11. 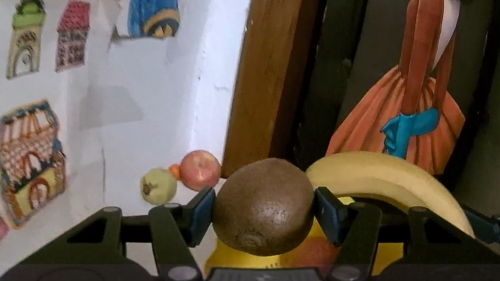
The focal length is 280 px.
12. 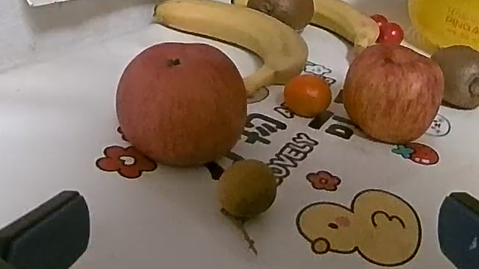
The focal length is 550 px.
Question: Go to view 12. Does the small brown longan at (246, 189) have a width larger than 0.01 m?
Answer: yes

